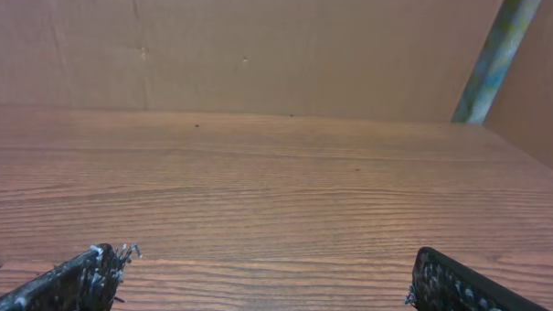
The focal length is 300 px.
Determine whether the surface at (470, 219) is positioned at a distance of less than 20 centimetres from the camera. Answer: No
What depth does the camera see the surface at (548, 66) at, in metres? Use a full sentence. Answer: The distance from the camera to the surface at (548, 66) is 0.540 metres.
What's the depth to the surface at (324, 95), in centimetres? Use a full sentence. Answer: In camera coordinates, the surface at (324, 95) has a depth of 62.1 centimetres.
